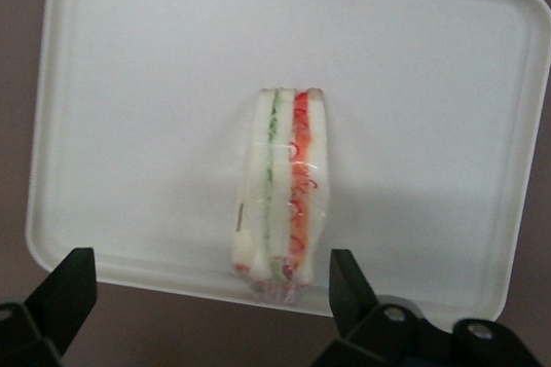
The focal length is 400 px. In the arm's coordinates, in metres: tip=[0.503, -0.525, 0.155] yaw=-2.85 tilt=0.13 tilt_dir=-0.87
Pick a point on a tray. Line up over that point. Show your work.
Tray: pixel (166, 38)
Where the gripper would land: (239, 184)
Offset right in the picture ≈ -0.056 m
Offset up in the picture ≈ 0.115 m
Picture right, in the arm's axes = (cos(yaw), sin(yaw)) = (cos(-2.85), sin(-2.85)) = (-0.958, -0.287)
Picture up, in the arm's axes = (-sin(yaw), cos(yaw)) = (0.287, -0.958)
Move = offset right × picture right + offset up × picture up = -0.056 × (-0.958, -0.287) + 0.115 × (0.287, -0.958) = (0.087, -0.094) m
New position = tip + move = (0.503, -0.525) + (0.087, -0.094) = (0.590, -0.619) m
Length of the move = √(0.087² + (-0.094)²) = 0.128 m
Lined up already (within 0.02 m)? 0.128 ≥ 0.02, so no
